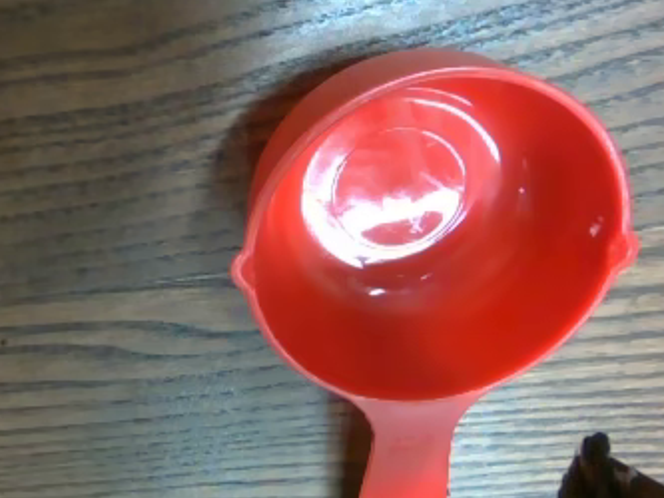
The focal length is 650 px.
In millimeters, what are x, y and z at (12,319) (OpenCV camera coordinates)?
(-71, 16, 137)

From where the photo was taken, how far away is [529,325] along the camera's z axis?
0.417ft

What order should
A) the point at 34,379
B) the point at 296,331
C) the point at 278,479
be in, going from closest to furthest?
the point at 296,331, the point at 34,379, the point at 278,479

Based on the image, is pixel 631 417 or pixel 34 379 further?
pixel 631 417

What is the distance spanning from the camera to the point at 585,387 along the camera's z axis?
0.541 ft

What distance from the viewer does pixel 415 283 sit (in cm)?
14.1

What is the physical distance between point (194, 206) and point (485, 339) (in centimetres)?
6.4

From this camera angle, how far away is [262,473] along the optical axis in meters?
0.162

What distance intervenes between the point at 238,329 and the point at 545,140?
0.075 m

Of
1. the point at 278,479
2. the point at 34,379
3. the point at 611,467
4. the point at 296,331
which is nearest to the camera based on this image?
the point at 611,467

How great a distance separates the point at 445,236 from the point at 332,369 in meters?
0.039

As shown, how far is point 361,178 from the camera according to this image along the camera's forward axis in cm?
13.1

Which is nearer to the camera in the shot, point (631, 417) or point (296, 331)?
point (296, 331)

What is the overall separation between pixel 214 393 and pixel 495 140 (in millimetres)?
84

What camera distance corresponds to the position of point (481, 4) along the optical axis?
5.00 inches

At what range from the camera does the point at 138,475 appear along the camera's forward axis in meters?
0.158

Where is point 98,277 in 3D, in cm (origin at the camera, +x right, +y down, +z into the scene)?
(-5.1, 0.6, 13.7)

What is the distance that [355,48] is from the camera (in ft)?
0.416

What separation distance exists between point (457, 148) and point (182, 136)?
5.5cm

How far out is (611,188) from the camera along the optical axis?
0.360 ft

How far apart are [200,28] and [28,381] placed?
89mm

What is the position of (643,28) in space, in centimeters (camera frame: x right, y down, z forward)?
(6.0, -4.3, 13.4)

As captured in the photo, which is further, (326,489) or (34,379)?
(326,489)
